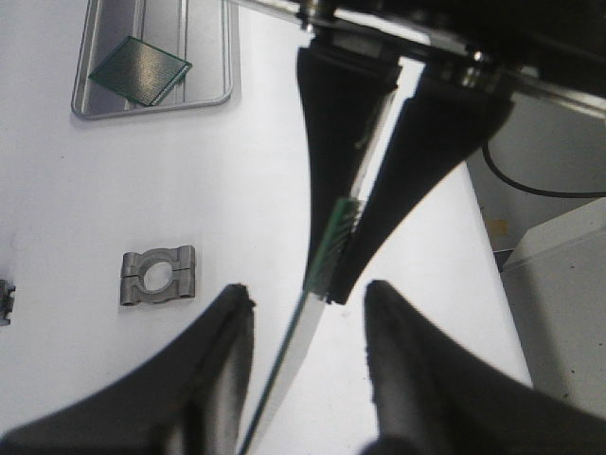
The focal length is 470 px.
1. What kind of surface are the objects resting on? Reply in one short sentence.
The objects are resting on a plain white tabletop.
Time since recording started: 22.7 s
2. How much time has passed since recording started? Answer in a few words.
22.7 seconds
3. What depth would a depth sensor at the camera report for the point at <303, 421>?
The point at <303, 421> is at a depth of 29.9 cm.
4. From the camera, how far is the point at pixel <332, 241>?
The z-distance from the camera to the point at pixel <332, 241> is 13.1 cm.
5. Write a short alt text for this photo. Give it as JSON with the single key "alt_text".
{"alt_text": "A black gripper holding a thin strip above a white table, with a grey part and a tray nearby"}
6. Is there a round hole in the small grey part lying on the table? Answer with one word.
Yes
